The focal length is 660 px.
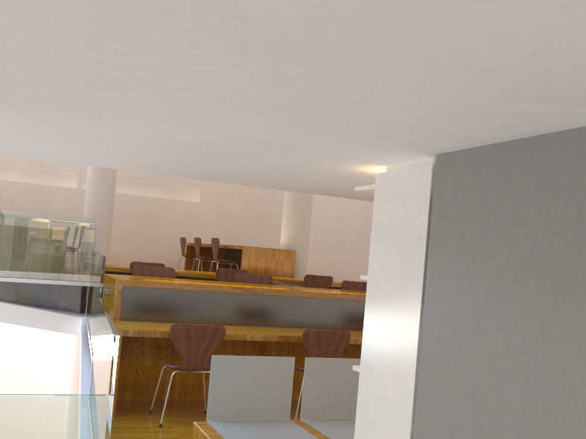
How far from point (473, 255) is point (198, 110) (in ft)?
2.75

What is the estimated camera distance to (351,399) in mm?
3603

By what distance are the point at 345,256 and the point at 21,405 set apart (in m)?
8.91

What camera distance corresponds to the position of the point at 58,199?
37.0ft

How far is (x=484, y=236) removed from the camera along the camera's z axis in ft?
5.87

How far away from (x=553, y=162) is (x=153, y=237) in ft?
35.4

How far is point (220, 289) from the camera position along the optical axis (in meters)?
5.31

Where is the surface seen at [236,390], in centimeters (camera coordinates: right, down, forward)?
(-29, 88, 335)

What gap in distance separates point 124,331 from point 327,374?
1.65 meters

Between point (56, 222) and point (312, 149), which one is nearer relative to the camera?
point (312, 149)

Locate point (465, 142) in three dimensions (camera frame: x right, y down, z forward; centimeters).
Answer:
(47, -21, 182)

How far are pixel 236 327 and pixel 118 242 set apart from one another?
7.01 m

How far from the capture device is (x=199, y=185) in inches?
483

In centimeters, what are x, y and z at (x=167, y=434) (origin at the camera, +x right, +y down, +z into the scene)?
(-80, 137, 415)

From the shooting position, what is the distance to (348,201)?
11620mm

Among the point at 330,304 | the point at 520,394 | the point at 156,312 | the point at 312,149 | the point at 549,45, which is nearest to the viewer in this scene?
the point at 549,45

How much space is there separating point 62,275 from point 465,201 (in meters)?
6.77

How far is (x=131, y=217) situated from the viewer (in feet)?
38.6

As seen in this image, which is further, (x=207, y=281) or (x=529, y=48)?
(x=207, y=281)

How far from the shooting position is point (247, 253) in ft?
28.7

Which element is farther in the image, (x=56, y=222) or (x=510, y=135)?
(x=56, y=222)

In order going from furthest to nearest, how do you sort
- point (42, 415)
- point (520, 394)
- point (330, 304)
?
1. point (330, 304)
2. point (42, 415)
3. point (520, 394)

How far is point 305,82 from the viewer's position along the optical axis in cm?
134
